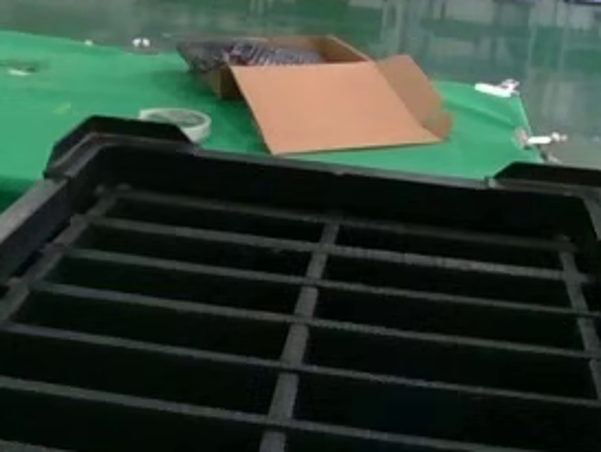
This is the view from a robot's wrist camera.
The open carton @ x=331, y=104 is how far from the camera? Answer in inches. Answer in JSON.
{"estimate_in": 39.8}
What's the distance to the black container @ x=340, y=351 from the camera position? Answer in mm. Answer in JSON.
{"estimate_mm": 416}
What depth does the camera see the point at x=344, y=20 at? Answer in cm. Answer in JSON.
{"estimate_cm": 469.5}
